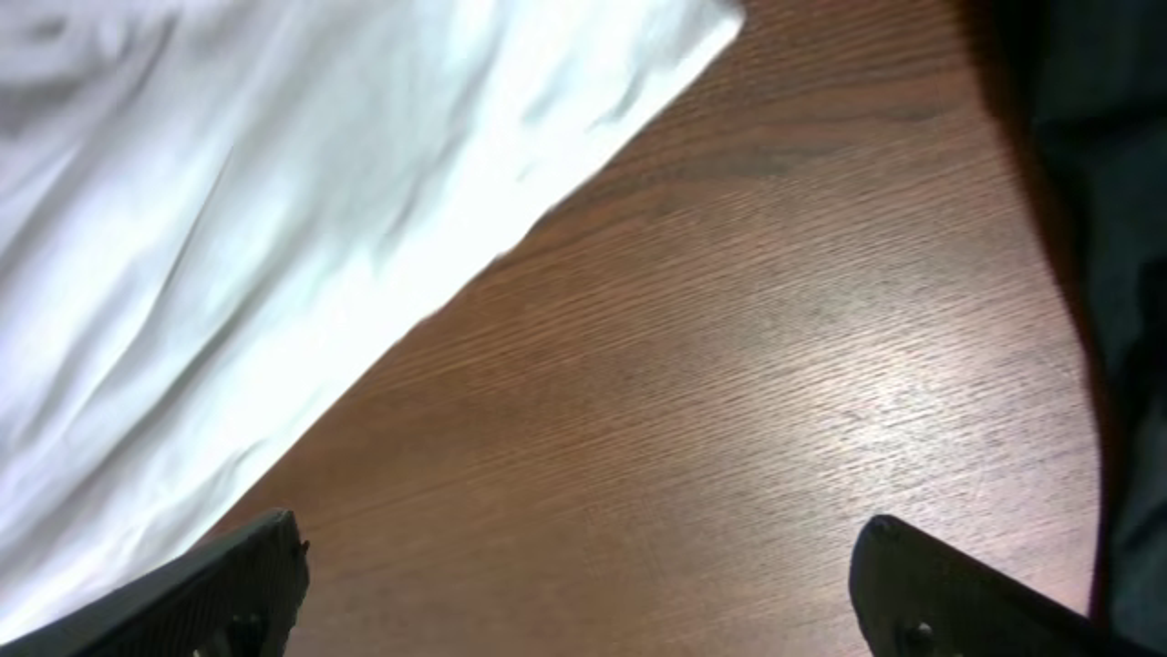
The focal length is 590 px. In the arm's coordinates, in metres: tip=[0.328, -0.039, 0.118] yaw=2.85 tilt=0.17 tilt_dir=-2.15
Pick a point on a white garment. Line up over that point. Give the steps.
White garment: at (281, 157)
Going straight down, the gripper lands at: (562, 329)
Error right in the picture ≈ -0.093 m
Error up in the picture ≈ 0.061 m
Picture right, in the arm's axes = (cos(yaw), sin(yaw)) = (cos(2.85), sin(2.85)) = (-0.958, 0.287)
Picture up, in the arm's axes = (-sin(yaw), cos(yaw)) = (-0.287, -0.958)
Move = error right · picture right + error up · picture up = -0.093 · (-0.958, 0.287) + 0.061 · (-0.287, -0.958) = (0.072, -0.085) m
Target = tip + move = (0.328, -0.039) + (0.072, -0.085) = (0.400, -0.124) m
Length of the move = √(0.072² + (-0.085)²) = 0.111 m
Lined up before moving (within 0.02 m)? 0.111 ≥ 0.02, so no
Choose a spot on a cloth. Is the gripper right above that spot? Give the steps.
Cloth: at (1084, 44)
Going straight down, the gripper lands at: (562, 329)
Error right in the picture ≈ 0.161 m
Error up in the picture ≈ 0.096 m
Picture right, in the arm's axes = (cos(yaw), sin(yaw)) = (cos(2.85), sin(2.85)) = (-0.958, 0.287)
Picture up, in the arm's axes = (-sin(yaw), cos(yaw)) = (-0.287, -0.958)
Move = error right · picture right + error up · picture up = 0.161 · (-0.958, 0.287) + 0.096 · (-0.287, -0.958) = (-0.182, -0.046) m
Target = tip + move = (0.328, -0.039) + (-0.182, -0.046) = (0.146, -0.085) m
Length of the move = √((-0.182)² + (-0.046)²) = 0.188 m
Lined up (within 0.02 m)? 0.188 ≥ 0.02, so no
